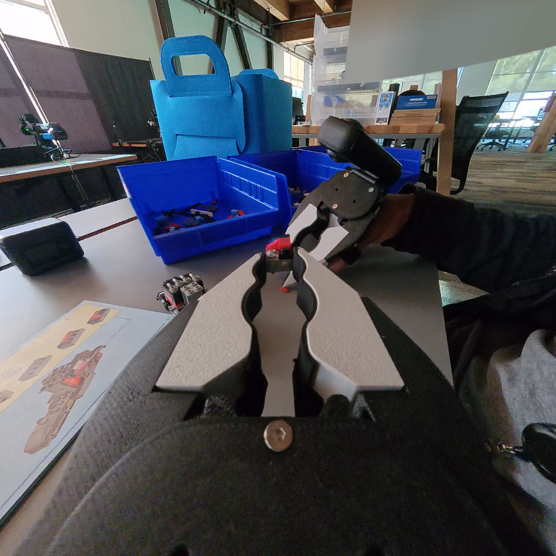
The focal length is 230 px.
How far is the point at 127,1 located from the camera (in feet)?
11.19

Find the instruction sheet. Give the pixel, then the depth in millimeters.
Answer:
(54, 361), 214 millimeters

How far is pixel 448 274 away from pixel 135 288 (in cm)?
175.0

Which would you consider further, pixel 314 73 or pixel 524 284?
pixel 314 73

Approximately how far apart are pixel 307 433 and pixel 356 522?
15 mm

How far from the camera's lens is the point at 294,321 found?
0.25m

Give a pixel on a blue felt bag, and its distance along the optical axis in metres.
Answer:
(204, 105), 0.572 metres

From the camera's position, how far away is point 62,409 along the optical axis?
17.8 centimetres

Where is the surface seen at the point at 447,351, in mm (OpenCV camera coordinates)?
(158, 68, 218)

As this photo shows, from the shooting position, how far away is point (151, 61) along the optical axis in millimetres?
3862

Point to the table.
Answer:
(120, 270)

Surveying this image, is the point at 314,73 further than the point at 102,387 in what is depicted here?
Yes

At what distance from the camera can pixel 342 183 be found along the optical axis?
28.3 centimetres

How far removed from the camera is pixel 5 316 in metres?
0.27

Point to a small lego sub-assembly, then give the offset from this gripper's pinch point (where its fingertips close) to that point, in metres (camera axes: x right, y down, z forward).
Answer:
(278, 254), offset (0.000, 0.002, -0.012)

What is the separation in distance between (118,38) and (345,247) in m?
5.21

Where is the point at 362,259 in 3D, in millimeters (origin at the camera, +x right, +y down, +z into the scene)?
(130, -29, 361)

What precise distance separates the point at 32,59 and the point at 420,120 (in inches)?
162.43

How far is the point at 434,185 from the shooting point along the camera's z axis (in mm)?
1602

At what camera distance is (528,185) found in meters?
3.40

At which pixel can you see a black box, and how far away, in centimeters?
(39, 245), 32.6 centimeters

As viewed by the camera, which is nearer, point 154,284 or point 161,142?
point 154,284
